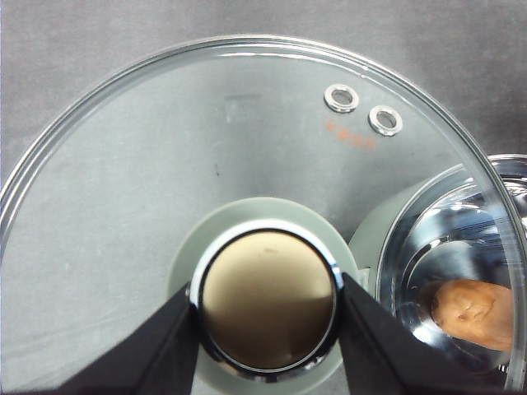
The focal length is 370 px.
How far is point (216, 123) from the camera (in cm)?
43.8
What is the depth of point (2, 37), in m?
0.476
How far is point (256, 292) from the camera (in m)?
0.105
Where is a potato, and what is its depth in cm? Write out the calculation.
Position in the image: (471, 309)
Opposite edges: (468, 341), (480, 282)
Span in the image = √((480 - 468)² + (341 - 282)²) = 60 px
Actual span ≈ 5.1 cm
Distance from the camera = focal length · actual span / span in the image = 370 · 5.1 / 60 = 31.4 cm
